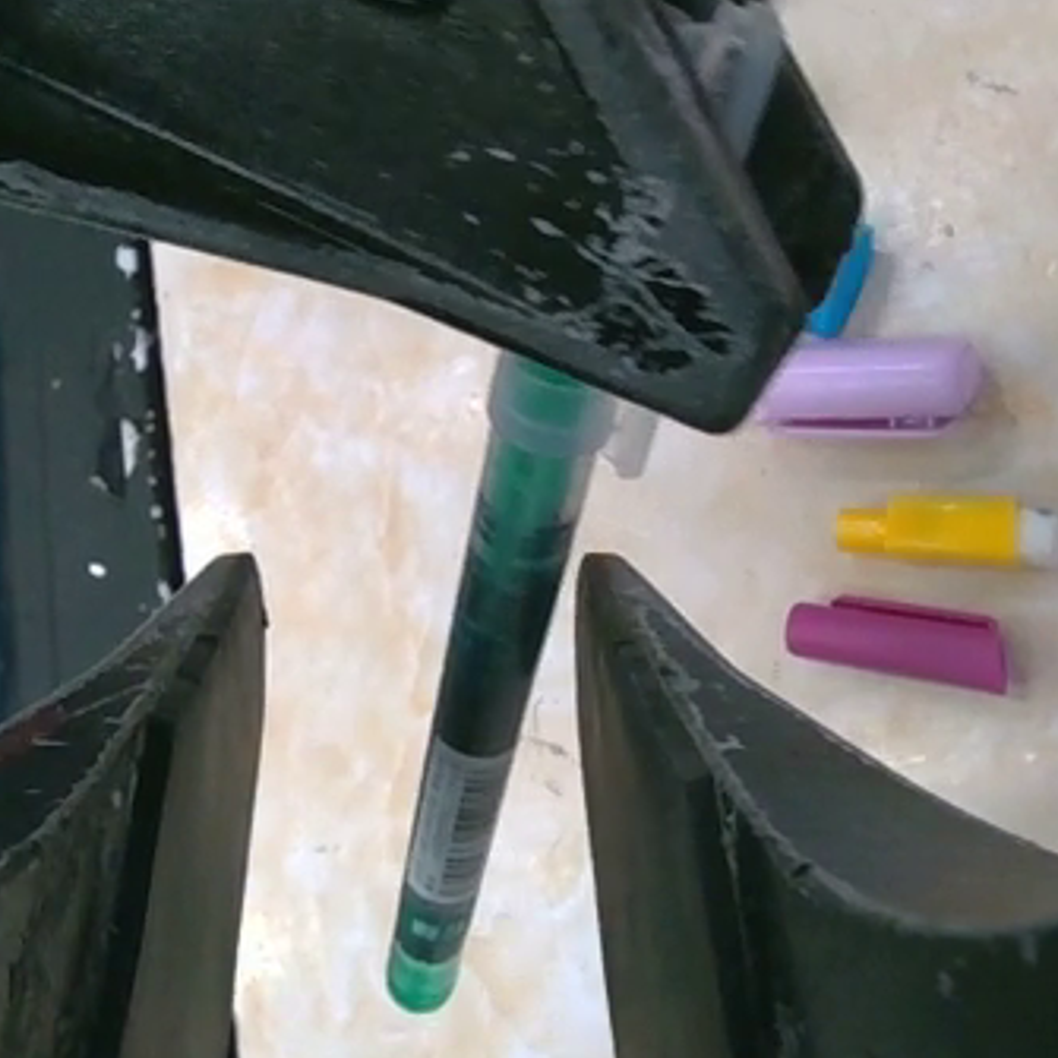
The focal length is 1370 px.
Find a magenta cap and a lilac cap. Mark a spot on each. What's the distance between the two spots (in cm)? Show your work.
Magenta cap: pixel (898, 642), depth: about 25.8 cm
Lilac cap: pixel (863, 386), depth: about 26.6 cm
Gap in the image plane: about 4.9 cm
Depth gap = 26.6 - 25.8 = 0.8 cm
Straight-line distance = sqrt(gap in the image plane^2 + depth gap^2) = sqrt(4.9^2 + 0.8^2) = 5.0 cm
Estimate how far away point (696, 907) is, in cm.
7.4
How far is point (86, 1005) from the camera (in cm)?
6.7
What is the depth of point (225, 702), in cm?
11.0
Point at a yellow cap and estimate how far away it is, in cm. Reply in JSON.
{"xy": [945, 535], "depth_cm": 25.8}
